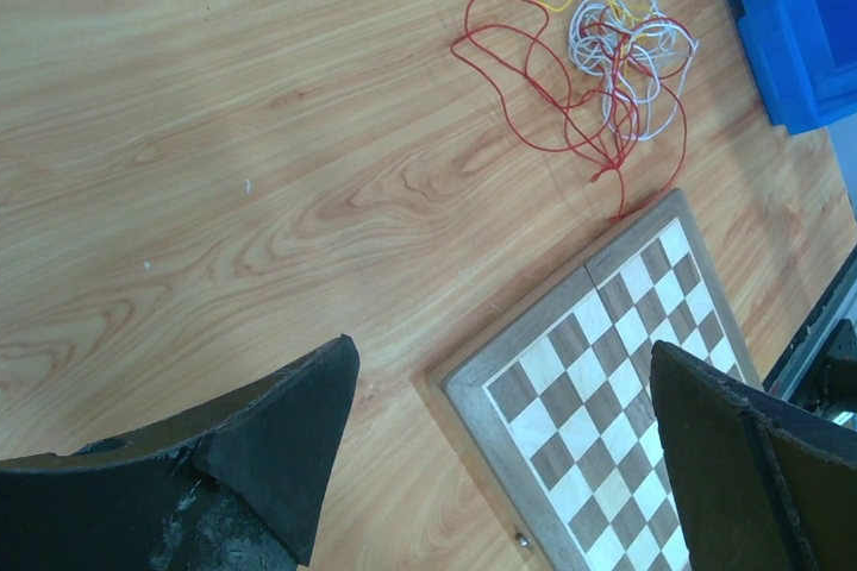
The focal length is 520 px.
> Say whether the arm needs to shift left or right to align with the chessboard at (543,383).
Right
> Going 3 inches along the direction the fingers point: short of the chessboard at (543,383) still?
Yes
